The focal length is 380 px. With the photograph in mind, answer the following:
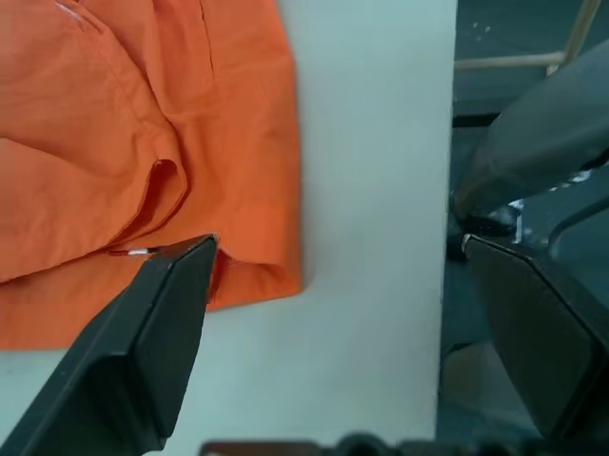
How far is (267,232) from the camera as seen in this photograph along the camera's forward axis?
7.06 inches

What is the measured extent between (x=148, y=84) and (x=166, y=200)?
88 millimetres

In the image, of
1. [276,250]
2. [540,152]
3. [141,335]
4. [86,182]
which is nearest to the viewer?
[141,335]

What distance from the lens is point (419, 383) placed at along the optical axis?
15.1 centimetres

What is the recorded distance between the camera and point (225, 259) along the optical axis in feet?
0.654

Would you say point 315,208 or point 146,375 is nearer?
point 146,375

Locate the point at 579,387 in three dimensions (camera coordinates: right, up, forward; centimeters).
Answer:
(4.7, -2.7, 6.2)

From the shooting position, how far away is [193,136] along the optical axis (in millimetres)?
230

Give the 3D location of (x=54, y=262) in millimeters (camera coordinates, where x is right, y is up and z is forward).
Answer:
(-152, -22, 227)

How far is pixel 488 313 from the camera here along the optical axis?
9.1cm

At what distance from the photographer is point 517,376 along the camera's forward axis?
79mm

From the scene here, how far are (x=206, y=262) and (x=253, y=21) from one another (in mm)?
206

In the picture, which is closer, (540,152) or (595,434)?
(595,434)

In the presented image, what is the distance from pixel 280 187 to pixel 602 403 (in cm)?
14.8

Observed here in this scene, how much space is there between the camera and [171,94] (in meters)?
0.244

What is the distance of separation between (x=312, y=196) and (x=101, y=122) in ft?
0.526

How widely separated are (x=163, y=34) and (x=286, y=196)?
0.165 metres

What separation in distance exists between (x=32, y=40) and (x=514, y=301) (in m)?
0.322

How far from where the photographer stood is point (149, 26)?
0.258m

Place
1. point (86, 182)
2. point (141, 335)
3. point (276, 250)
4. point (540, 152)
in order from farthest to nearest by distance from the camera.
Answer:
point (540, 152)
point (86, 182)
point (276, 250)
point (141, 335)

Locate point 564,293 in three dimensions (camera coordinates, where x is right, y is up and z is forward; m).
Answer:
(0.048, -0.012, 0.068)

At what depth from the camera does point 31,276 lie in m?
0.234

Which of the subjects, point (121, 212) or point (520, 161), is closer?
point (121, 212)
